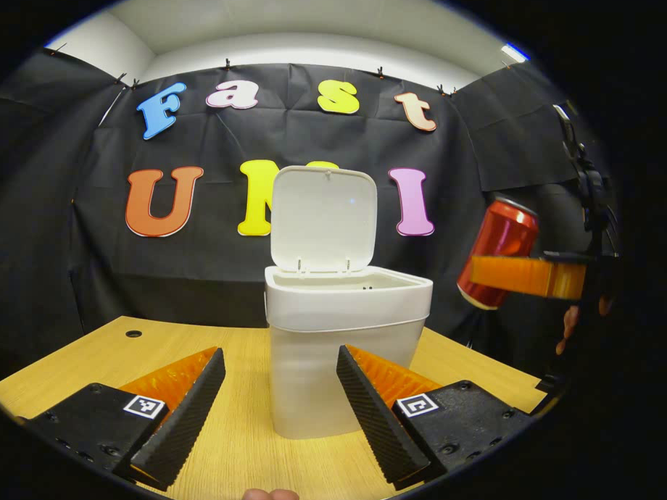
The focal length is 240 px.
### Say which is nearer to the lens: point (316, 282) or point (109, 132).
point (316, 282)

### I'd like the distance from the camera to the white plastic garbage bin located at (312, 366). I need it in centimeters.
21.2

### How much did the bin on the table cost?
Can't tell from the photo.

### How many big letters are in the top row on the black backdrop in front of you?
There are four letters in the top row.

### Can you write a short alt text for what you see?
A white bin with its lid raised stands on a wooden table, with a red can held in an orange gripper to the right.

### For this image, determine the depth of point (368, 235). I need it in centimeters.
39.8

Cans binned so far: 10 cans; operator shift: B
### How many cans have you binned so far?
I have binned 10 cans so far.

